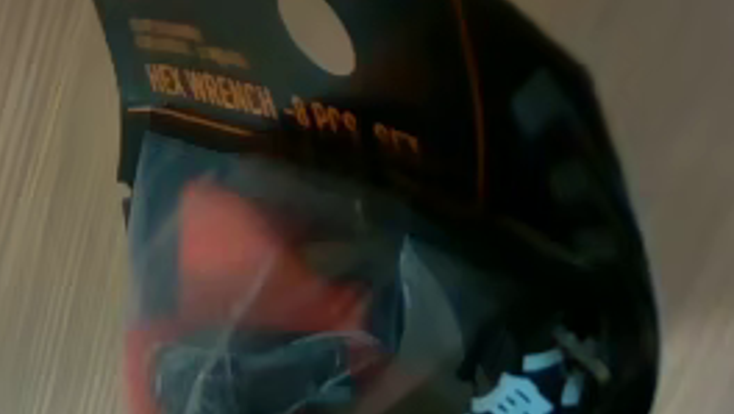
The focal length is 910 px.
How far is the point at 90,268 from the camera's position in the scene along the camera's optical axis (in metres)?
0.206

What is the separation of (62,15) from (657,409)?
0.497ft

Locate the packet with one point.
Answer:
(421, 115)

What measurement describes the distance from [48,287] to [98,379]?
2.6 centimetres

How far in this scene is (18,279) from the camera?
0.213 m

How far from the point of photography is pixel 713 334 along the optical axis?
0.164 metres

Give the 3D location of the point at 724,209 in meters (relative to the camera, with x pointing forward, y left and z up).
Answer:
(0.164, -0.058, -0.001)

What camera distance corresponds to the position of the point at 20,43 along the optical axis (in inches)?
8.33

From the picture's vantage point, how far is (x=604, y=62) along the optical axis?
6.67 inches

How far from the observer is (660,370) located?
16.6 centimetres

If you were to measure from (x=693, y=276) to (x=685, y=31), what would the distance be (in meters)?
0.041

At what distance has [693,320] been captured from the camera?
0.165 metres

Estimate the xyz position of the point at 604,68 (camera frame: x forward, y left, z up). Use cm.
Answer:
(16.9, -4.0, 2.4)

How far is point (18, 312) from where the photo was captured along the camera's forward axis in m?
0.213
